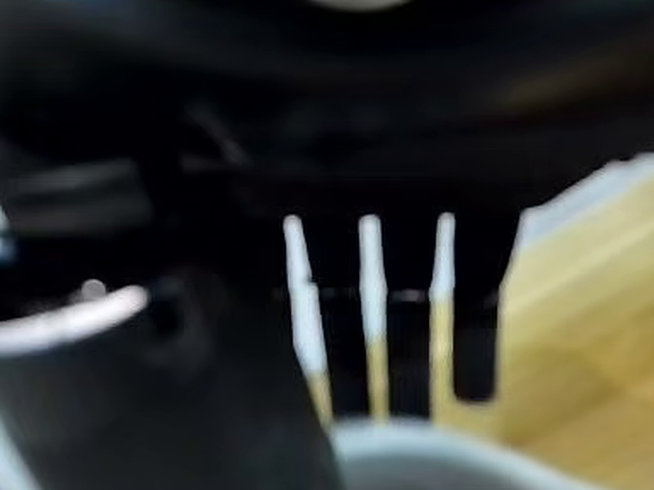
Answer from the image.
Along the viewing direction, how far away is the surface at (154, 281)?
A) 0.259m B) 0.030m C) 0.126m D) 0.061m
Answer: D
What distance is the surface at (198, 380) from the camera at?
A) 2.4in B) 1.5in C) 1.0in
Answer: A
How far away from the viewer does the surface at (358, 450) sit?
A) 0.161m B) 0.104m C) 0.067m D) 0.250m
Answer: B
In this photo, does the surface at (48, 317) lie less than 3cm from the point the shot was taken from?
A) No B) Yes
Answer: A
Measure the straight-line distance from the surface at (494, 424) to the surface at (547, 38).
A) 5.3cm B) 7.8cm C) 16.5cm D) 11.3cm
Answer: C
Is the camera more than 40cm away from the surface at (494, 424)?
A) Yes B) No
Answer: B
